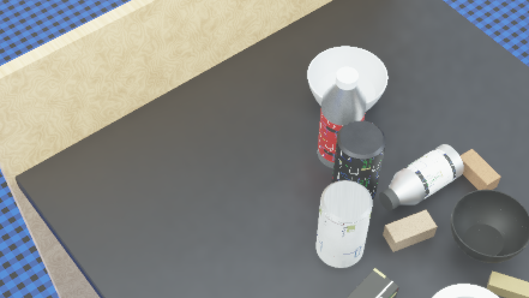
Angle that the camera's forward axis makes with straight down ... 38 degrees
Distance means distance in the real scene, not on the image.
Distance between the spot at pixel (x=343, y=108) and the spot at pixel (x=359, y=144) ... 5.9 cm
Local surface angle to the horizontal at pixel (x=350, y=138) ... 0 degrees
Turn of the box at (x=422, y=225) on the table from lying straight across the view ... 23 degrees
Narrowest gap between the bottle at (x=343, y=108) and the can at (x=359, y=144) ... 0.7 cm
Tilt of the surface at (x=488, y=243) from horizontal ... 0 degrees
